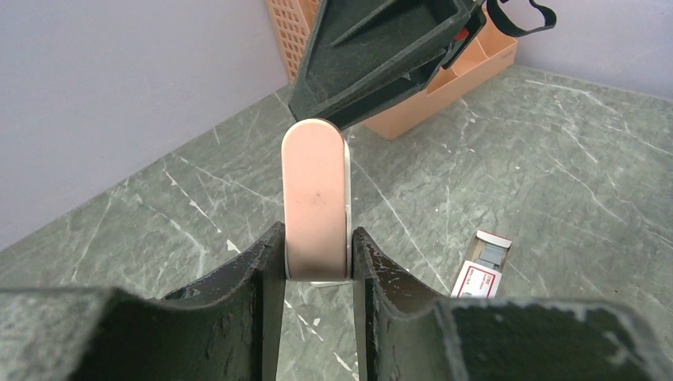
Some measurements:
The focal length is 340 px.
From the viewpoint of this photo, the surface at (274,128) is 0.632 meters away.
The surface at (532,259) lies at roughly 0.368 meters from the camera.
The range from the camera to the surface at (616,256) is 0.354 meters.
The depth of the surface at (40,48) is 0.458 meters.
Seen from the camera, the surface at (98,40) lies at a depth of 0.494 meters.
Depth-wise, of the surface at (265,63) and the surface at (30,25), the nearer is the surface at (30,25).
